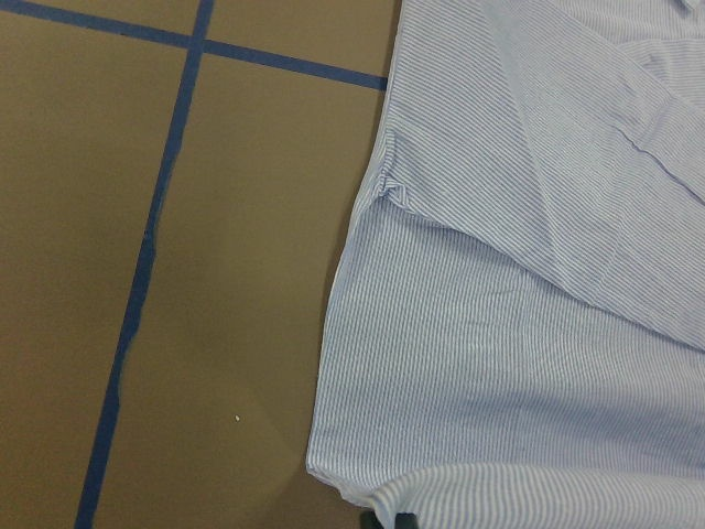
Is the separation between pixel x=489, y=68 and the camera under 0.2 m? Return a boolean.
False
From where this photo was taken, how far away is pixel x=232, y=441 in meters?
0.306 m
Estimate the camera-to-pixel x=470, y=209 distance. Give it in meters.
0.349 m
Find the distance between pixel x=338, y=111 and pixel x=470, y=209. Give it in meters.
0.112 m
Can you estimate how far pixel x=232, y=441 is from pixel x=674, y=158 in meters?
0.365 m
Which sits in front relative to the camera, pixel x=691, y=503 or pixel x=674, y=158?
Pixel x=691, y=503
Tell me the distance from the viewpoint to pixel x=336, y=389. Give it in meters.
0.318 m
